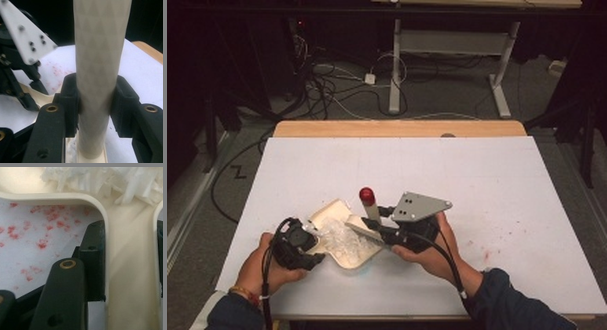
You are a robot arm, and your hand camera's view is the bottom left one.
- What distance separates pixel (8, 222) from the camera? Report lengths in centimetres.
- Maybe 12.2 cm.
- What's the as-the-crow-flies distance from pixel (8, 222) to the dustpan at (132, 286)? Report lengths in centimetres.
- About 8.3 cm apart.
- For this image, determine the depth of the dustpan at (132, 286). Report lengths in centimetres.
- Looks like 9.0 cm.
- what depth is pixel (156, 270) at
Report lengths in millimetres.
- 80 mm from the camera.
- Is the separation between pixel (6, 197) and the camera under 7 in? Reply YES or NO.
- YES
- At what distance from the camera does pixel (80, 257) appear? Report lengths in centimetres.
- The depth is 6.7 cm.
